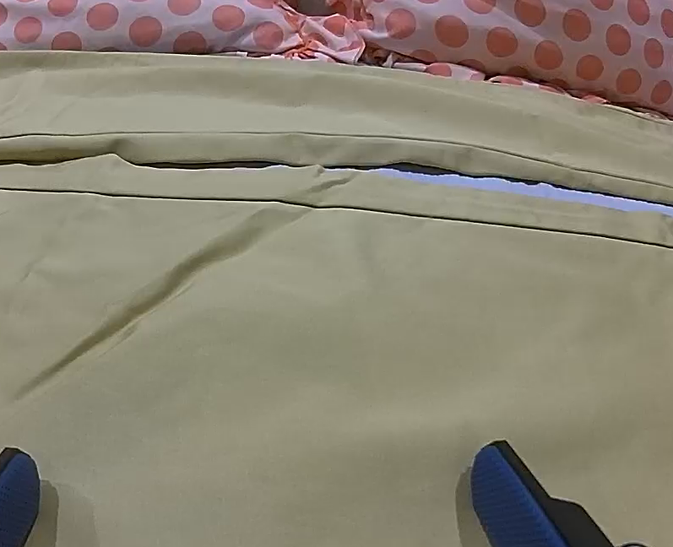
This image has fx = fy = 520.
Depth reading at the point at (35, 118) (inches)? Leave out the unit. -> 10.6
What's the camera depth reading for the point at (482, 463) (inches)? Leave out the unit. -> 4.3
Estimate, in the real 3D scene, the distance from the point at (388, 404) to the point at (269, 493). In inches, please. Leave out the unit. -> 1.6
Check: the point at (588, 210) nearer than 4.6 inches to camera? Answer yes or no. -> no
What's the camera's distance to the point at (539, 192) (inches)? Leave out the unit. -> 10.0
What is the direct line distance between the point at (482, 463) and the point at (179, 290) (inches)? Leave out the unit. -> 4.2
